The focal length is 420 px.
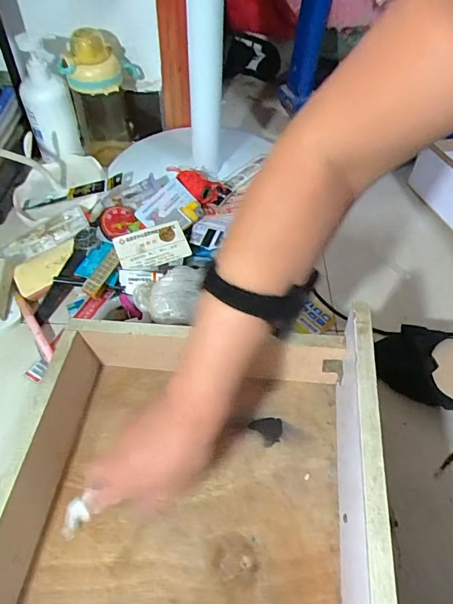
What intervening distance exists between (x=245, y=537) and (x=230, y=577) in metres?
0.034

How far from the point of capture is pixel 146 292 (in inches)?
19.23

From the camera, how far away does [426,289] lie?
59.8cm

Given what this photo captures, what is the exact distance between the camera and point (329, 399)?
0.465 m

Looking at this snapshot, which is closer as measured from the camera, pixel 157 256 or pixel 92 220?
pixel 157 256

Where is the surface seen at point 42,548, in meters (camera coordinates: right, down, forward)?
(-0.172, 0.231, 0.391)

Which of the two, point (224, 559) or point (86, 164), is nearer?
point (224, 559)

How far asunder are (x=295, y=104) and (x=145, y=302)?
503 millimetres

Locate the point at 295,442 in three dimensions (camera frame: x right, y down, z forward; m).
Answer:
(0.072, 0.146, 0.435)

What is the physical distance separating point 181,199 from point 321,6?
37.0 centimetres

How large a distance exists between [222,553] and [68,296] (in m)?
0.357

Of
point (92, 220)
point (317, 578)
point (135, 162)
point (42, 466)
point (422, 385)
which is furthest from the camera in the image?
point (135, 162)

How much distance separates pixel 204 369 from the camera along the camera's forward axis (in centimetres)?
33.1

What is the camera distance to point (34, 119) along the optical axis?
64.7 cm

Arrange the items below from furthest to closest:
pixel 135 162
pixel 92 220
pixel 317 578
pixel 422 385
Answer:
1. pixel 135 162
2. pixel 92 220
3. pixel 422 385
4. pixel 317 578

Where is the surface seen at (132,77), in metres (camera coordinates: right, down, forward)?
(-0.153, -0.363, 0.678)

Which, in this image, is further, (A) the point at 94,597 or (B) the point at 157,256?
(B) the point at 157,256

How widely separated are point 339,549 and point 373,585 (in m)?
0.126

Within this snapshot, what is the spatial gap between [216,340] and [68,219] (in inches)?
15.34

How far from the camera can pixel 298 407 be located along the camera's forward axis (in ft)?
1.504

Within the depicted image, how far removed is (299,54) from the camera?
2.250ft

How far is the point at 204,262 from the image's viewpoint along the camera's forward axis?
1.853ft

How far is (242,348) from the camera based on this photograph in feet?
1.044
